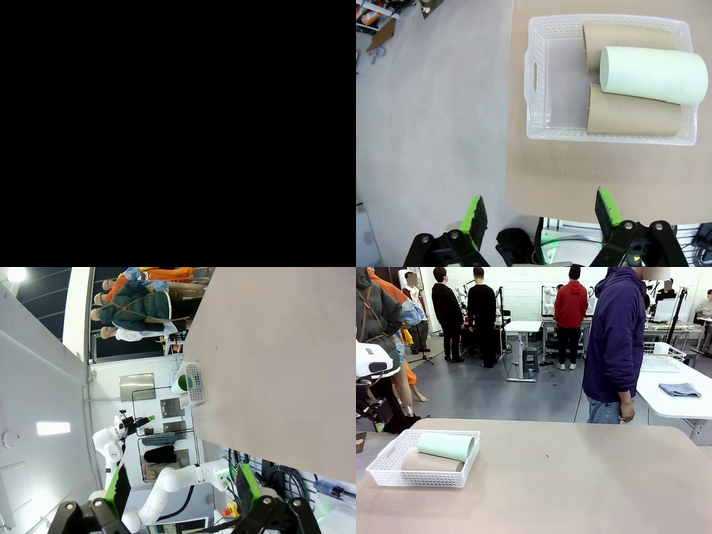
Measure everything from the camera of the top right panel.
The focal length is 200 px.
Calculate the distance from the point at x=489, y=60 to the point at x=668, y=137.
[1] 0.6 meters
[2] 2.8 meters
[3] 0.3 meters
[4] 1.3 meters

4

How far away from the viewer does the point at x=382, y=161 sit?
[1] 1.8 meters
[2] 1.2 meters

1

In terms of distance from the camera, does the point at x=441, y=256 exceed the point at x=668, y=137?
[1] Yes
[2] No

2

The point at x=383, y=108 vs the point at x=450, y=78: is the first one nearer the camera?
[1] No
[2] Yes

1

